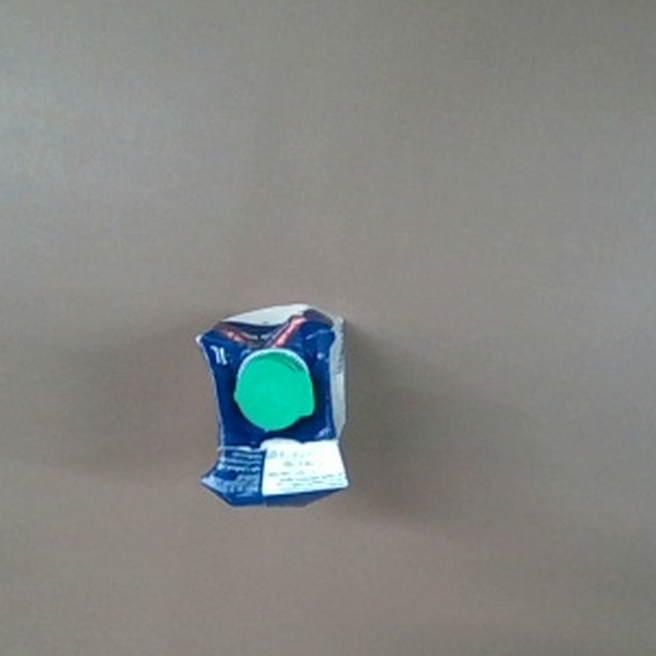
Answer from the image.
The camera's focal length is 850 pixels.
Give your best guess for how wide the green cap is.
3.3 centimeters

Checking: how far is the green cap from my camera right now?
35.3 centimeters

